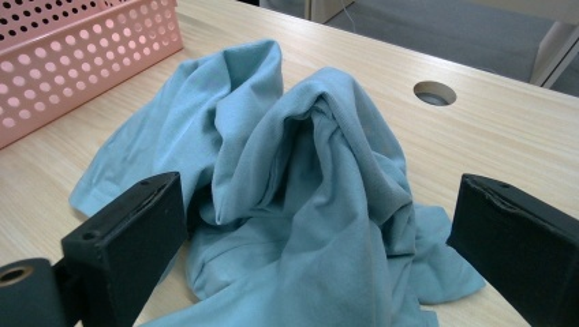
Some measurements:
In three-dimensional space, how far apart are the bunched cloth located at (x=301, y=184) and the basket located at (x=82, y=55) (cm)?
Approx. 30.1cm.
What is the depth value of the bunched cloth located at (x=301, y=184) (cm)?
Approx. 16.7cm.
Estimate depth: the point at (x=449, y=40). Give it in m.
Approx. 1.767m.
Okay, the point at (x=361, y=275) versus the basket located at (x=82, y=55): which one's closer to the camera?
The point at (x=361, y=275).
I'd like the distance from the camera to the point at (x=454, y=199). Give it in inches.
Approx. 10.1in.
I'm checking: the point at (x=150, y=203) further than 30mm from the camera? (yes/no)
Yes.
